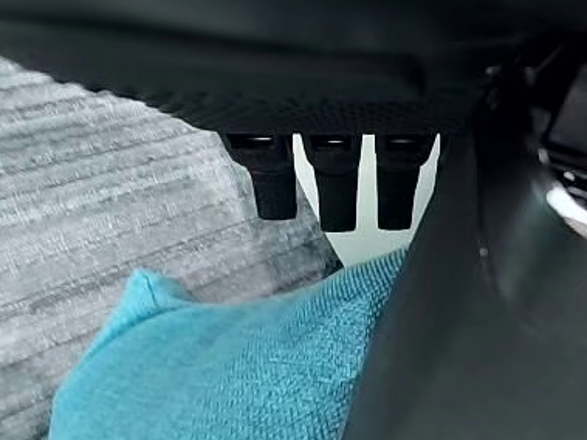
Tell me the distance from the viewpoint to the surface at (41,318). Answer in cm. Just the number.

56.6

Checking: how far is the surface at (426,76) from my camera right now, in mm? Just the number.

70

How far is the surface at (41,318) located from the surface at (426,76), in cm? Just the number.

58.2

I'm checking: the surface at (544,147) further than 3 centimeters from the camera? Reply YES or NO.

YES

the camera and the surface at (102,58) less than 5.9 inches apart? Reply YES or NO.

YES

